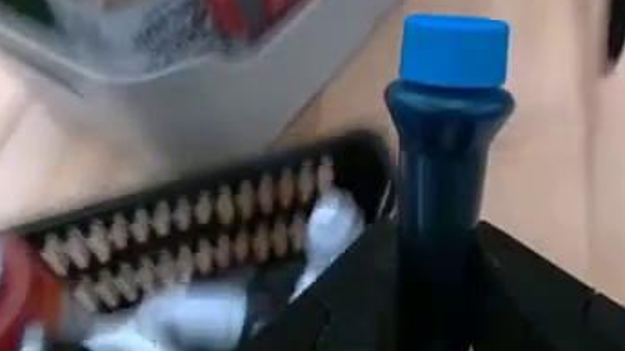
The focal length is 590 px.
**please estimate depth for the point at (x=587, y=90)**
0.26 meters

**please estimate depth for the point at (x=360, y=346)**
0.06 meters

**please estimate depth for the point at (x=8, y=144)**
0.28 meters

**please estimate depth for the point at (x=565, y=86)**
0.26 meters

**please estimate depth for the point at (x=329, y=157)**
0.20 meters

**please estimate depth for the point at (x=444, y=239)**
0.09 meters

